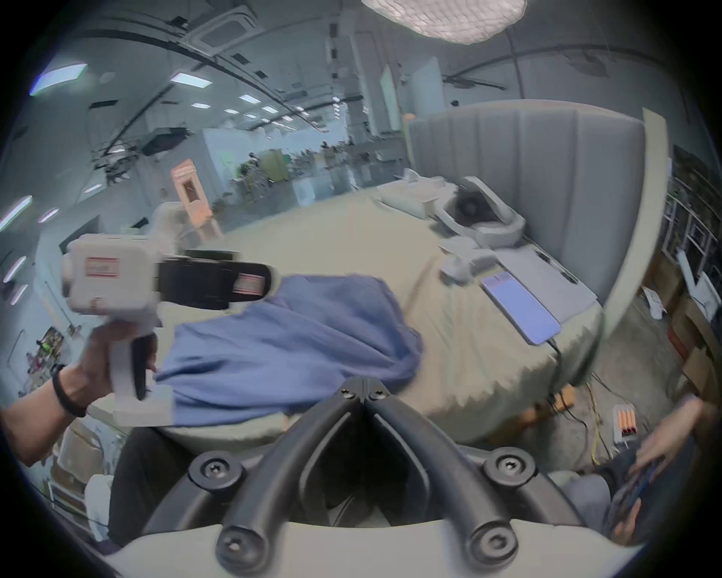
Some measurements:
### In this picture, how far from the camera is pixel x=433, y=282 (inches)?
Around 15.7 inches.

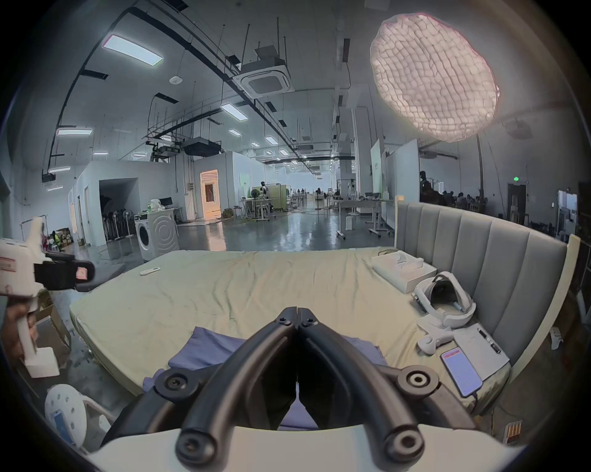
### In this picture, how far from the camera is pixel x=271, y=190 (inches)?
Around 277.1 inches.

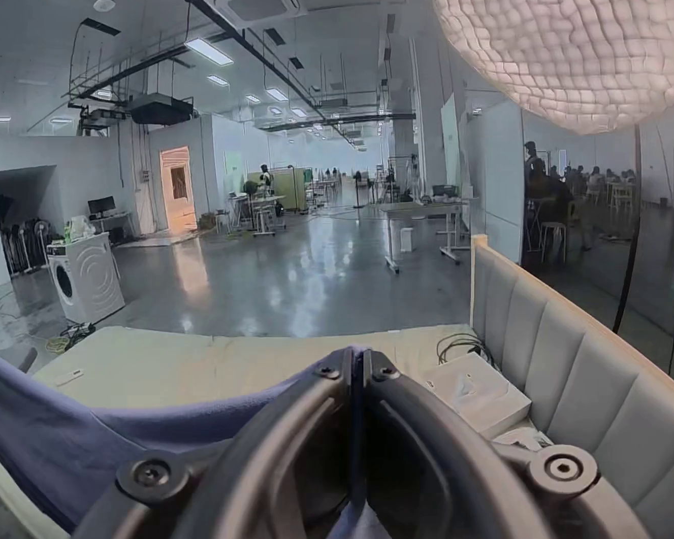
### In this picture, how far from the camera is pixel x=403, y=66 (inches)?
Around 225.4 inches.

